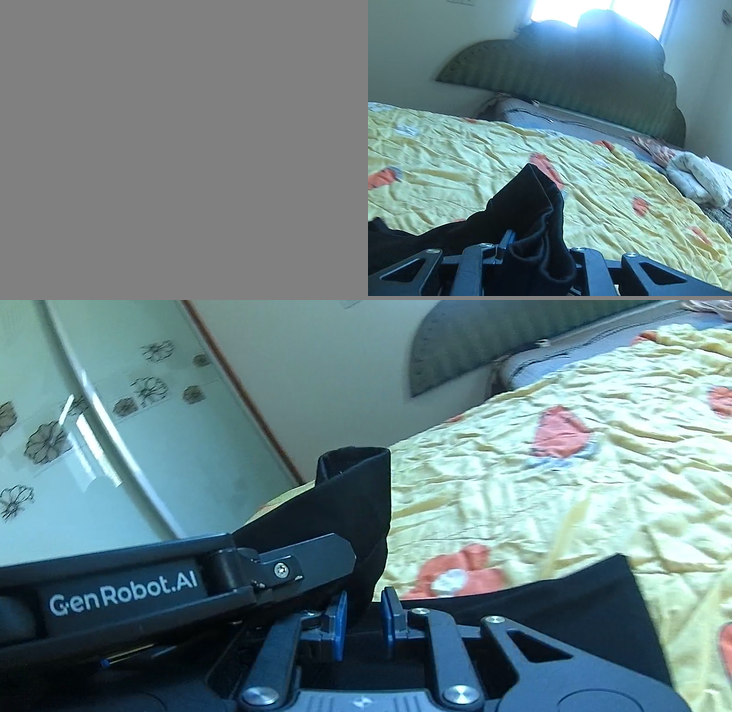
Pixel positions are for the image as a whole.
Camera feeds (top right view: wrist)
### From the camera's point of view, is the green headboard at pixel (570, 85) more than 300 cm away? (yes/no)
No.

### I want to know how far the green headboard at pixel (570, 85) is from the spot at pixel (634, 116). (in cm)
Straight line: 60.2 cm.

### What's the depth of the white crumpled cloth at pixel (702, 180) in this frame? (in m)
Around 0.902 m.

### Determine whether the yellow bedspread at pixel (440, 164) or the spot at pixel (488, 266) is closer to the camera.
The spot at pixel (488, 266) is the nearer one.

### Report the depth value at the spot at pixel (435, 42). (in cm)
125.7 cm from the camera.

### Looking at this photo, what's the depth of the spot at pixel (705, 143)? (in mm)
Close to 1957 mm.

